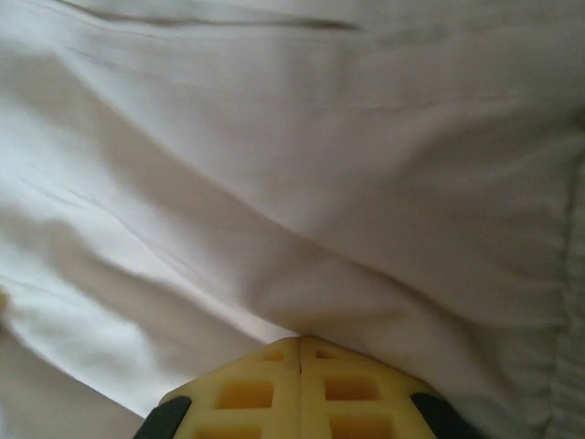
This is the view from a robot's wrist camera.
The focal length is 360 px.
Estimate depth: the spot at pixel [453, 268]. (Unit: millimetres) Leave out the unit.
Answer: 82
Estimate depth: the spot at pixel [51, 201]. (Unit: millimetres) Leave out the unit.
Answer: 138
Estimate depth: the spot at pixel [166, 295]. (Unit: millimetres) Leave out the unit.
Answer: 116
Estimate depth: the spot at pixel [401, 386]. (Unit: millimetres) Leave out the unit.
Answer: 65
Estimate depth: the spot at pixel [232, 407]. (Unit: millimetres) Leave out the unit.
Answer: 70
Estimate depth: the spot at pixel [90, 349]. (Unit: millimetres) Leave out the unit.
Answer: 131
